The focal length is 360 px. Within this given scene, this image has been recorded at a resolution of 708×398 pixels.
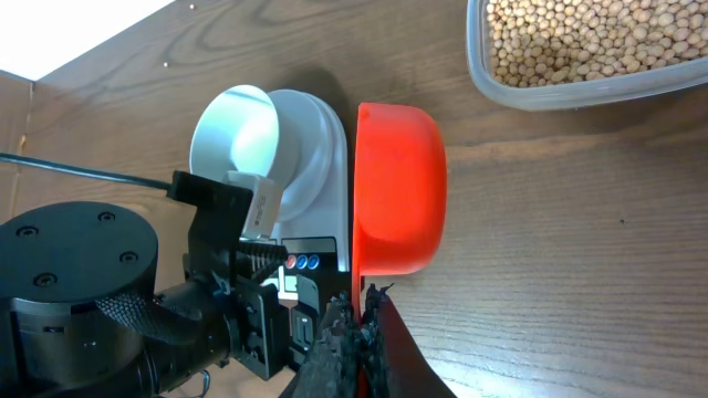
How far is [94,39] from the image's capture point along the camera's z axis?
2.240 feet

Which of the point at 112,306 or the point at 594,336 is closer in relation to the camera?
the point at 112,306

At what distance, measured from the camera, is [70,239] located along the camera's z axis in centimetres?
14.5

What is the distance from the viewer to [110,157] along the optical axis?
2.013 ft

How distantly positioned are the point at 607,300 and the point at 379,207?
0.799 ft

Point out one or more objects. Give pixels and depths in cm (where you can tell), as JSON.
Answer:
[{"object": "beans", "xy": [586, 39], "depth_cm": 23.9}, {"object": "clear tub", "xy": [553, 97]}, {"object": "red scoop", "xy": [398, 188], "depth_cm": 9.5}, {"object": "bowl", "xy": [235, 133], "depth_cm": 38.9}]

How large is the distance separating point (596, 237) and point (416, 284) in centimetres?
14.3

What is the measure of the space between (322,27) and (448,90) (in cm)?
18.0

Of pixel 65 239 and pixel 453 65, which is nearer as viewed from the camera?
pixel 65 239

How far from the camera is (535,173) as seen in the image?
0.933 ft

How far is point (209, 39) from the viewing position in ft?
1.711

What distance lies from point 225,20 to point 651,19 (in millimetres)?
488

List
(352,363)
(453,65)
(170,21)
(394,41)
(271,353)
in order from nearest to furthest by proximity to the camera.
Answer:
(352,363) → (271,353) → (453,65) → (394,41) → (170,21)

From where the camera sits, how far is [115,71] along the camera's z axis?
649 mm

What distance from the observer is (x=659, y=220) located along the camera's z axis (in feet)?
0.796

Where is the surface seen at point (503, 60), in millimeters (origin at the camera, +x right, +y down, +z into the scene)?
(108, -97, 252)

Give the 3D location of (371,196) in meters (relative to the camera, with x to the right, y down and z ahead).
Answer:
(0.005, 0.000, 0.095)

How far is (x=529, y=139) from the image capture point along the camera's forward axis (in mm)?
291
